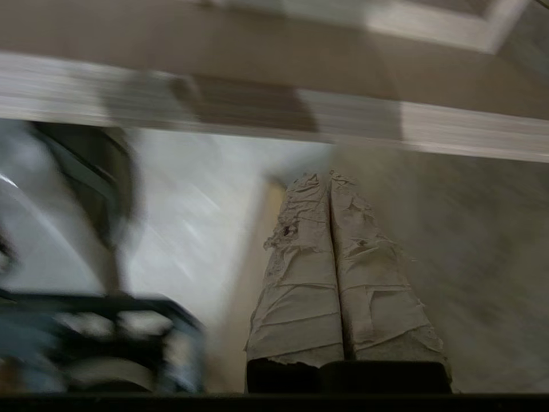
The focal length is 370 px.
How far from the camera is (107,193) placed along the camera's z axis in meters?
0.53

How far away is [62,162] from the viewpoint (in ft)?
1.57

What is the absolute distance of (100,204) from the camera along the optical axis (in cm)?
52.5

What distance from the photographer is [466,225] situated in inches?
13.95

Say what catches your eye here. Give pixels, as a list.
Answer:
- stone-look wall [527,257]

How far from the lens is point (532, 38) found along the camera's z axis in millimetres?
268

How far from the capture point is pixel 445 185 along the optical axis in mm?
377
